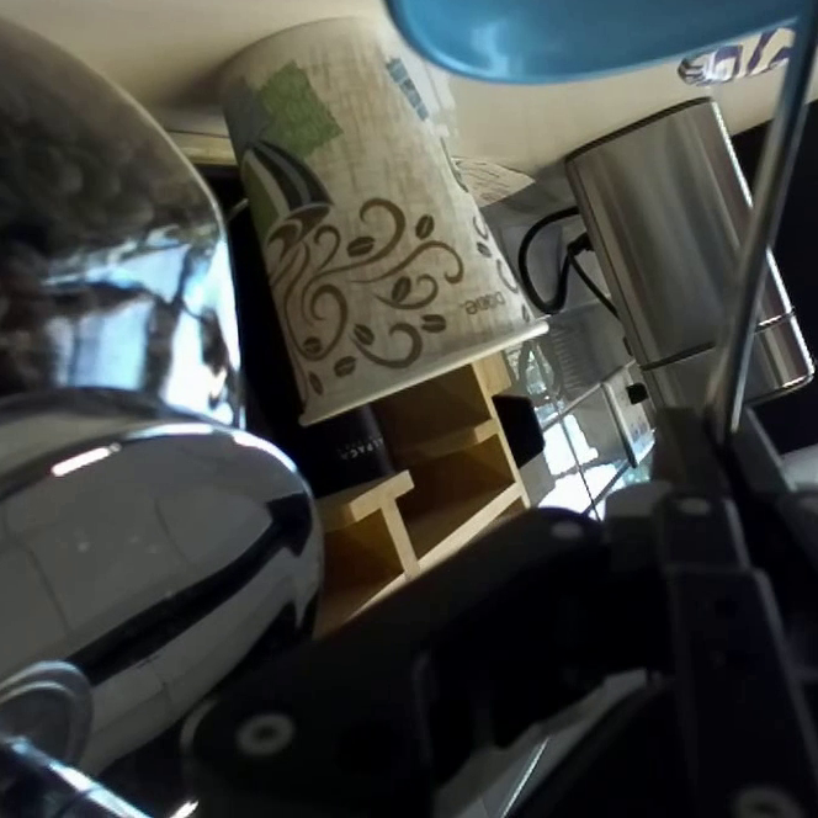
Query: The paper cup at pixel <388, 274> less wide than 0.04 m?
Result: nope
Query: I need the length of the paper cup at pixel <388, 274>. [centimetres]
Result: Maybe 11.3 cm.
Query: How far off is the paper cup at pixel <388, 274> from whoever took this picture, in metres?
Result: It's about 0.270 m away.
